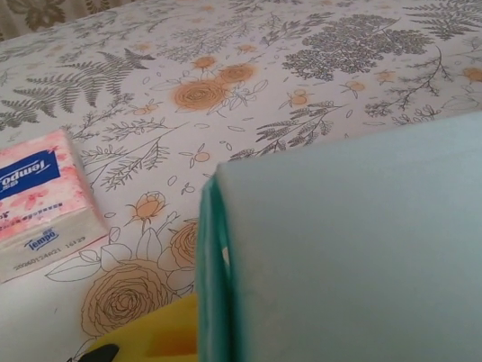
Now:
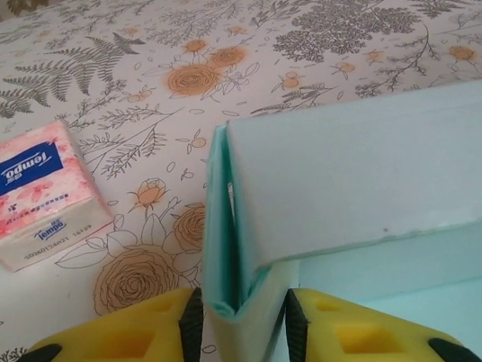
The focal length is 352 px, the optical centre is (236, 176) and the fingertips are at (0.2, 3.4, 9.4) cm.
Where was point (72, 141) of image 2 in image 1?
[73, 151]
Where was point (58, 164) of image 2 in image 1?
[56, 172]
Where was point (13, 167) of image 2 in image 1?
[9, 175]
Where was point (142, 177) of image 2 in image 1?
[142, 190]
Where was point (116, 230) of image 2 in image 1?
[111, 243]
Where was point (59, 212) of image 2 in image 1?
[52, 221]
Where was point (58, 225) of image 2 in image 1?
[50, 235]
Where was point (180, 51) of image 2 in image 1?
[189, 67]
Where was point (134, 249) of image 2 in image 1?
[128, 264]
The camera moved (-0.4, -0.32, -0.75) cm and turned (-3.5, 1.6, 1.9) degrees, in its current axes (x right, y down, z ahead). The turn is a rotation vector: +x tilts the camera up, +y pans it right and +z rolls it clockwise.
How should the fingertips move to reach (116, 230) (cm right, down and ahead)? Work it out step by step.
Same point in image 1: (111, 243)
Lens distortion: small
Without the rotation = (111, 243) rotated by (3.5, -1.6, -1.9) degrees = (103, 226)
Parallax in x = 103 - 116 = -13 px
Pixels from centre = 103 - 236 = -133 px
Depth = (focal length × move right - pixels from centre × move ahead) / parallax = (352 × (-0.4) - (-133) × (-0.75)) / (-13) = (-140.8 - 99.75) / (-13) = -240.55 / (-13) = 18.5 cm
Right of the camera = (x - centre x) × depth / focal length = (116 - 236) × 18.5 / 352 = -6.3 cm
Down from the camera = (y - centre y) × depth / focal length = (230 - 176) × 18.5 / 352 = 2.8 cm
From the fingertips = (right, down, depth) - fingertips = (-6.3, 2.8, 18.5) - (0.2, 3.4, 9.4) = (-6.5, -0.6, 9.1) cm
Is that point where the fingertips would close? no
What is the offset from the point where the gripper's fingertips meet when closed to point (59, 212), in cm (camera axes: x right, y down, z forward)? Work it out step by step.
Same point in image 1: (52, 221)
Lens distortion: small
Without the rotation = (52, 221) rotated by (3.5, -1.6, -1.9) degrees = (42, 206)
Parallax in x = 42 - 59 = -17 px
Pixels from centre = 42 - 236 = -194 px
Depth = (focal length × move right - pixels from centre × move ahead) / parallax = (352 × (-0.4) - (-194) × (-0.75)) / (-17) = (-140.8 - 145.5) / (-17) = -286.3 / (-17) = 16.8 cm
Right of the camera = (x - centre x) × depth / focal length = (59 - 236) × 16.8 / 352 = -8.4 cm
Down from the camera = (y - centre y) × depth / focal length = (212 - 176) × 16.8 / 352 = 1.7 cm
From the fingertips = (right, down, depth) - fingertips = (-8.4, 1.7, 16.8) - (0.2, 3.4, 9.4) = (-8.6, -1.7, 7.4) cm
Is that point where the fingertips would close? no
